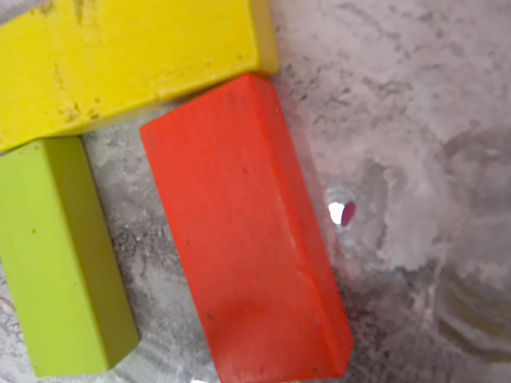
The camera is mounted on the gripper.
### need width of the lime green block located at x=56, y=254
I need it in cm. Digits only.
3.3

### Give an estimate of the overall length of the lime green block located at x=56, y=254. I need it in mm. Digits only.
60

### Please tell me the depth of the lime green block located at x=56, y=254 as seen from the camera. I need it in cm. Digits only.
10.7

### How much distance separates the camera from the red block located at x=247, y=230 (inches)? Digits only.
3.3

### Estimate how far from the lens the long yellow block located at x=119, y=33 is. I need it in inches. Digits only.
3.5

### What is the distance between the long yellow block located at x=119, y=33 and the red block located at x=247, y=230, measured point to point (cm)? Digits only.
5.0

